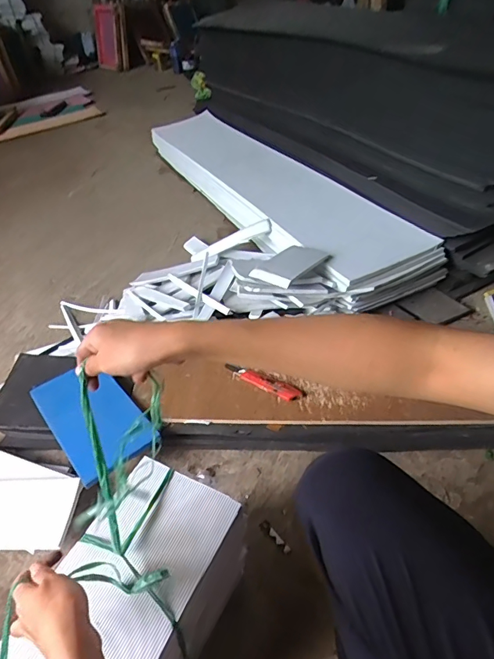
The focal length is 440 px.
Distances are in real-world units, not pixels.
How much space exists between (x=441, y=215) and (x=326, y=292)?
0.365 meters

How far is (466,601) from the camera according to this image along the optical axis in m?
0.360

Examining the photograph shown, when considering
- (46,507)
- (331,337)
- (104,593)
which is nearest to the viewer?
(331,337)

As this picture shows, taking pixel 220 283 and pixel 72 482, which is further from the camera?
pixel 220 283

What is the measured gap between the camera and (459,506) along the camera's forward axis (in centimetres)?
77.6

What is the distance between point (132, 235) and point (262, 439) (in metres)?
0.937

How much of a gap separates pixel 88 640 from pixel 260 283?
29.41 inches

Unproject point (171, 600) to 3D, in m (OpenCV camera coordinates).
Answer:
(-0.081, 0.293, 0.474)

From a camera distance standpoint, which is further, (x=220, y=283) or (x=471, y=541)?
(x=220, y=283)

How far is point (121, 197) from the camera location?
5.472 feet

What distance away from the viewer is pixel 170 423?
860mm

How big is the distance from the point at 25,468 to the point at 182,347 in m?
0.635

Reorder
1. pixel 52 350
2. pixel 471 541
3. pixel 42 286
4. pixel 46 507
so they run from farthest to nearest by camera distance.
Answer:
pixel 42 286
pixel 52 350
pixel 46 507
pixel 471 541

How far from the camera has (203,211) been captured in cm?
164.8

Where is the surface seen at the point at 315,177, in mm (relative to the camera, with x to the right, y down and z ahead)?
(226, -499, 1440)

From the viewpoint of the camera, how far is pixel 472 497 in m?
0.771

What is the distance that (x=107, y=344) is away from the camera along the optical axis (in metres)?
0.378

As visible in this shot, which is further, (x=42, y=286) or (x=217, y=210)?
(x=217, y=210)

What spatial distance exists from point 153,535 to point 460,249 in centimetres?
97.3

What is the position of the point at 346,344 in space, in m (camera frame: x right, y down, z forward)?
(0.075, 0.011, 0.334)

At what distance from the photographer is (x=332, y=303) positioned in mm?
1054

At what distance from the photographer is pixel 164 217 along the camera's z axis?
155.6cm

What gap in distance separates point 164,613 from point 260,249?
3.532 ft
